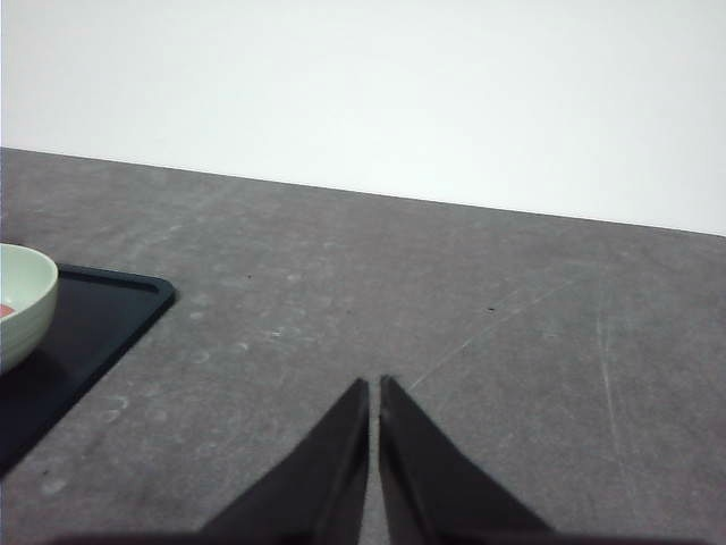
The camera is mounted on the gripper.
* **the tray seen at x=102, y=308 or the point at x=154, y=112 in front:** the tray seen at x=102, y=308
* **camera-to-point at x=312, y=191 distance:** 28.7 inches
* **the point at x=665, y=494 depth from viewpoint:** 11.6 inches
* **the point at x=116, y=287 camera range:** 17.1 inches
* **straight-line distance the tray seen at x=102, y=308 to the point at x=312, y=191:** 14.7 inches
